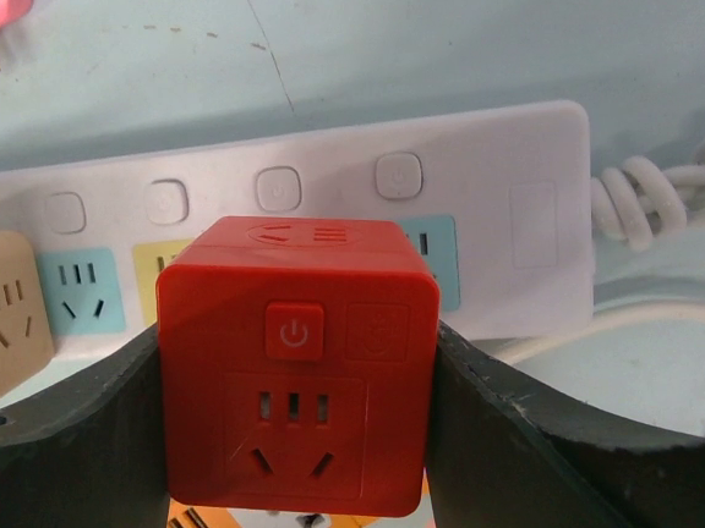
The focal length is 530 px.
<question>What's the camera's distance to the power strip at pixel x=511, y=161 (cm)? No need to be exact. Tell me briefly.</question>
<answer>I'd estimate 18cm.</answer>
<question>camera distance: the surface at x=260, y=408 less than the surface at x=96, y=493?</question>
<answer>no</answer>
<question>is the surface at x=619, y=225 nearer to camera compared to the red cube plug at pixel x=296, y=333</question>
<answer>no</answer>
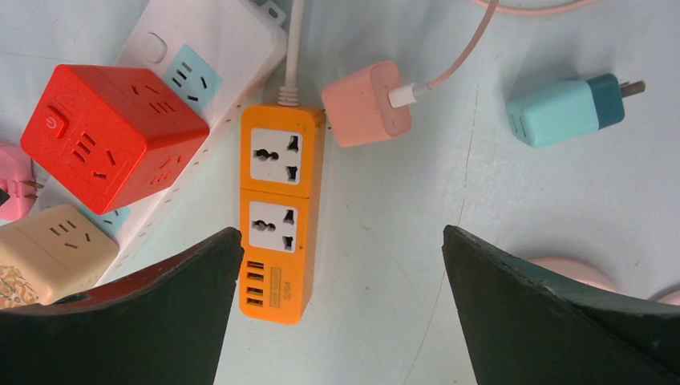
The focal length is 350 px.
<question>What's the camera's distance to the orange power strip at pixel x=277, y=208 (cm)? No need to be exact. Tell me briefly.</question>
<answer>I'd estimate 23cm.</answer>
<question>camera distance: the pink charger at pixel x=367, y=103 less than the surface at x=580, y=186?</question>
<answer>yes</answer>
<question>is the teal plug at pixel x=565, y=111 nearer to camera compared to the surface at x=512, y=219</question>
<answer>yes</answer>
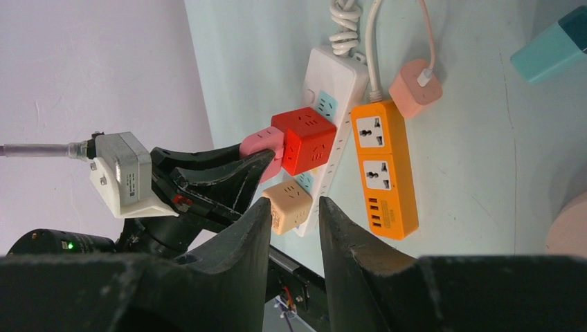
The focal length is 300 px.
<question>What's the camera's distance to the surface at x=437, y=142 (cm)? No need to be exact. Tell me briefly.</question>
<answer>I'd estimate 31cm.</answer>
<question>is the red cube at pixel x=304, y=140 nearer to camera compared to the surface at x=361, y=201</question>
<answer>yes</answer>
